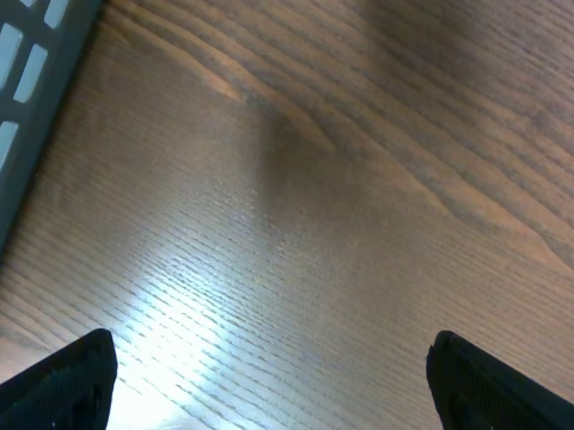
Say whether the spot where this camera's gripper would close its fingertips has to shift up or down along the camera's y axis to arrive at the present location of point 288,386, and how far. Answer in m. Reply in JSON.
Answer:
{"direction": "down", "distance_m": 0.068}

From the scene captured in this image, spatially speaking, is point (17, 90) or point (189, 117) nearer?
point (17, 90)

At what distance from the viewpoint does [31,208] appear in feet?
0.722

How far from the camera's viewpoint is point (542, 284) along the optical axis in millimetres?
233

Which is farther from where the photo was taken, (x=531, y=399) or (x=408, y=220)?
(x=408, y=220)

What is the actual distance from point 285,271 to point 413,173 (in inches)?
3.68

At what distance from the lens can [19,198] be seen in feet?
0.688

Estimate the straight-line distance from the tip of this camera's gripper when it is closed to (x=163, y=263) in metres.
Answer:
0.146

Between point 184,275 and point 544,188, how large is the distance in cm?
21.6

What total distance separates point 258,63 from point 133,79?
0.239 ft

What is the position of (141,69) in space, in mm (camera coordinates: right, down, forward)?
(-84, -84, 220)

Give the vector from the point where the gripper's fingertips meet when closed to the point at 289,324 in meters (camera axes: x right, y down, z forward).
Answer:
(0.007, 0.030, 0.134)

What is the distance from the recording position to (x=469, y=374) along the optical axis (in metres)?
0.078

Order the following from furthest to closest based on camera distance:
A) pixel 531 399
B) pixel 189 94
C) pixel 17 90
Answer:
pixel 189 94 > pixel 17 90 > pixel 531 399

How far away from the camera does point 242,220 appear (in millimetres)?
225

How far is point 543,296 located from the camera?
0.233m

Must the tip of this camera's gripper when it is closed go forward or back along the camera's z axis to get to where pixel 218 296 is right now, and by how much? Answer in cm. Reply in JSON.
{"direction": "forward", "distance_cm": 13.1}

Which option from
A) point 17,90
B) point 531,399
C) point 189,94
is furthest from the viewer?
point 189,94

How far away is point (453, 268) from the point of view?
0.231 m

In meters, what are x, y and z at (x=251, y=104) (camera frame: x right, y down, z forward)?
(-0.021, -0.064, 0.223)

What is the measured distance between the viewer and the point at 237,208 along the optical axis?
22.5cm

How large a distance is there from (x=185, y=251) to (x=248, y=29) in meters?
0.133

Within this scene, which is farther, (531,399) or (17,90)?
(17,90)

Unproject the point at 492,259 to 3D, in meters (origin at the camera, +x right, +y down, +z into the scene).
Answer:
(0.120, 0.026, 0.232)

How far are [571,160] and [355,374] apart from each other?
177 mm

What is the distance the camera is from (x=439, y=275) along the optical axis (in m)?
0.231

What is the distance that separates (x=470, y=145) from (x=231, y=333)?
0.178m
